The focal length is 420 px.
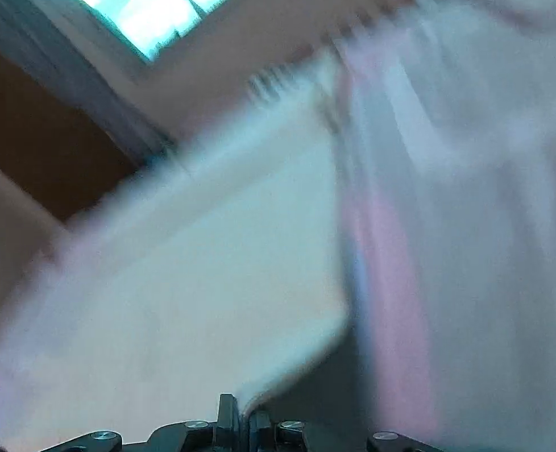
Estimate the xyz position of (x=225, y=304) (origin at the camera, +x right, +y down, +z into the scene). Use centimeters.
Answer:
(-4.0, 6.0, 31.7)

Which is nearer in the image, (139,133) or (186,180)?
(186,180)

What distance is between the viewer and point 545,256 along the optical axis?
176 millimetres

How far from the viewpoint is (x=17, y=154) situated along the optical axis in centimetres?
243.0

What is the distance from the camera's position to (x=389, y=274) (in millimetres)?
235

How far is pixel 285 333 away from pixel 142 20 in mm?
2331

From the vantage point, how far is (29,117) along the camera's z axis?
7.416 feet

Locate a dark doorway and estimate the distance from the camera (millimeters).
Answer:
(15, 120), 2268 millimeters

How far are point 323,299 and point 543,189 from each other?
0.15 metres

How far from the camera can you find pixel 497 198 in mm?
222

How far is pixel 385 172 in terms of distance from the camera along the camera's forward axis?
0.31m

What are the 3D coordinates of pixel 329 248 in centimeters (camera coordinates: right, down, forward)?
(3.5, 1.5, 28.7)

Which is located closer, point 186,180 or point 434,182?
point 434,182

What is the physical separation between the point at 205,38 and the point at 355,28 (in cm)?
74.5

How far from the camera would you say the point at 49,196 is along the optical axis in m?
2.64

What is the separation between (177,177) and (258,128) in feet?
0.57

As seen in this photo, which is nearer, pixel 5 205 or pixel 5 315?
pixel 5 315

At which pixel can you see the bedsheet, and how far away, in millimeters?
[527, 251], 185 millimeters

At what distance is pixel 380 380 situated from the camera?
18.9cm
